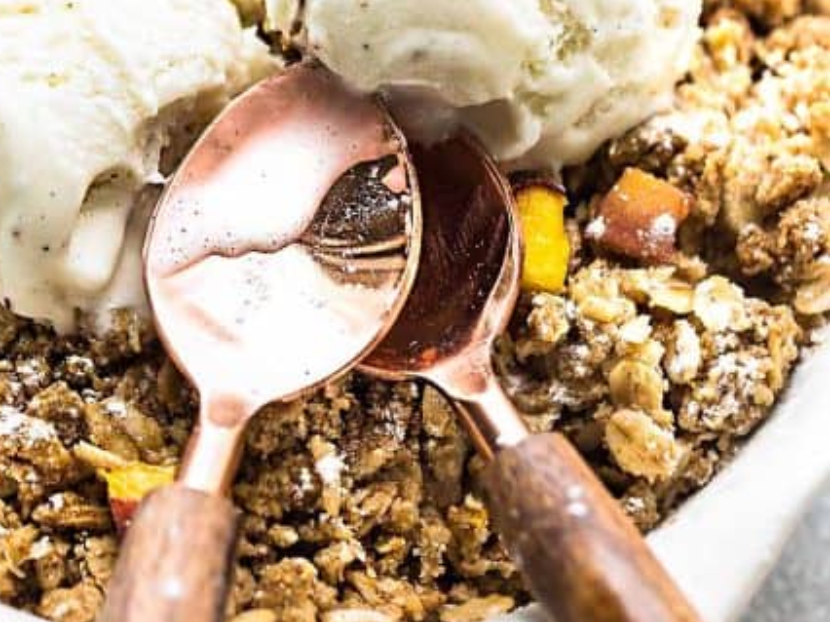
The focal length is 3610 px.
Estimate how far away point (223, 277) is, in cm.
41.6
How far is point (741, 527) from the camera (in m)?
0.401
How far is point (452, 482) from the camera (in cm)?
41.8
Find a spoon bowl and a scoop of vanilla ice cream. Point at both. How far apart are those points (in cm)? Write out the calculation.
Spoon bowl: pixel (285, 242), depth ≈ 41.8 cm
Scoop of vanilla ice cream: pixel (43, 69), depth ≈ 41.9 cm
Difference across the image ≈ 3.5 cm
Depth difference = 41.9 − 41.8 = 0.1 cm
Straight-line distance = √(difference across the image² + depth difference²) = √(3.5² + 0.1²) = 3.5 cm
